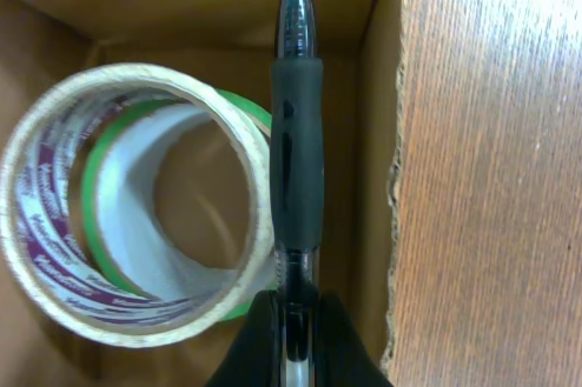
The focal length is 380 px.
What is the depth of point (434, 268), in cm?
18.9
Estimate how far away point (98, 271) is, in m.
0.147
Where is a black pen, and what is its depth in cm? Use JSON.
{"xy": [296, 162], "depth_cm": 7.7}
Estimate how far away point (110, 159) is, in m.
0.150
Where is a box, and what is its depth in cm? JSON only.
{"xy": [32, 21], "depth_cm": 14.7}
